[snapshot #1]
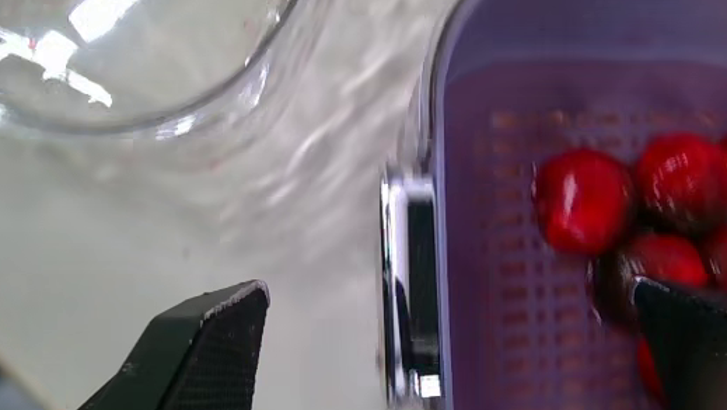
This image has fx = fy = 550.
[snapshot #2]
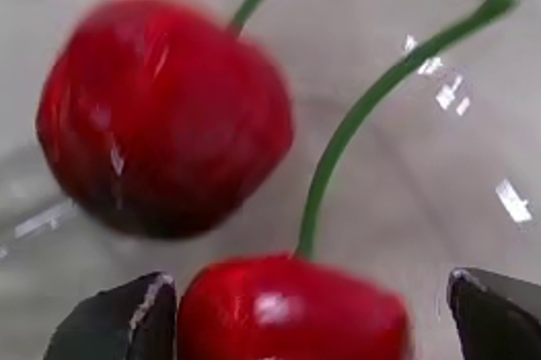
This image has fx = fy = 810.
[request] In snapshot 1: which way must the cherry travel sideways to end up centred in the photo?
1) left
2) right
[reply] 1
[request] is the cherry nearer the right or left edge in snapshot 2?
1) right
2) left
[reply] 2
